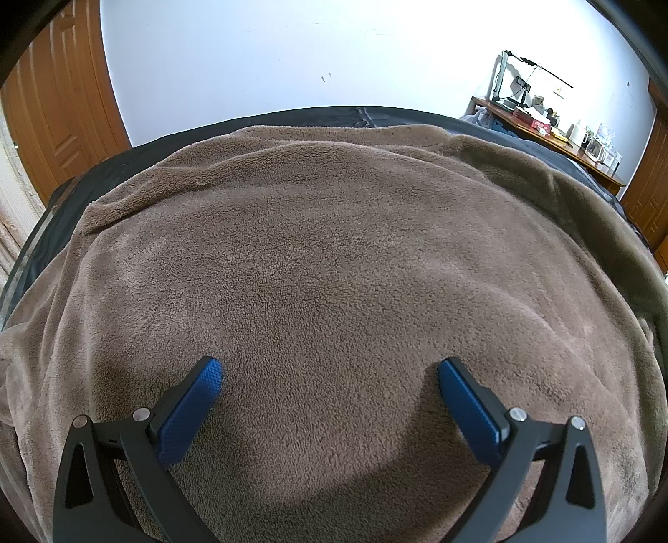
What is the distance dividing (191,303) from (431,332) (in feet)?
0.402

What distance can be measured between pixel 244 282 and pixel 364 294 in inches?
2.42

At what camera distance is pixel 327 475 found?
0.269 ft

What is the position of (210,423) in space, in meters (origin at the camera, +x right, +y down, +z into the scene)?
(-0.051, 0.060, 0.090)

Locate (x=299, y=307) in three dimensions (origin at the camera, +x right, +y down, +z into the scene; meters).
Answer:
(-0.014, 0.010, 0.120)

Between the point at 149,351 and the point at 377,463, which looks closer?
the point at 377,463

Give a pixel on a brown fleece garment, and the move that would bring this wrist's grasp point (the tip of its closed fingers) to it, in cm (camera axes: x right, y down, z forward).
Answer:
(334, 259), offset (0.4, -4.9, 0.4)

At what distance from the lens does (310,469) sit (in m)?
0.083

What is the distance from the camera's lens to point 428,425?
0.091 m

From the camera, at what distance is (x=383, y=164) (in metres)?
0.178

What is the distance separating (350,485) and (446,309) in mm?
92

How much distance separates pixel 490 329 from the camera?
0.353 feet

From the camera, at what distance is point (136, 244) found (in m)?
0.142

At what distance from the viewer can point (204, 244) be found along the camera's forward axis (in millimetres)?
140

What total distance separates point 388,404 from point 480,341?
0.179ft

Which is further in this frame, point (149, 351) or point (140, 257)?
point (140, 257)

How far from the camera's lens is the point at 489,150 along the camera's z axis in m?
0.182

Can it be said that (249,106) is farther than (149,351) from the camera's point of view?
Yes
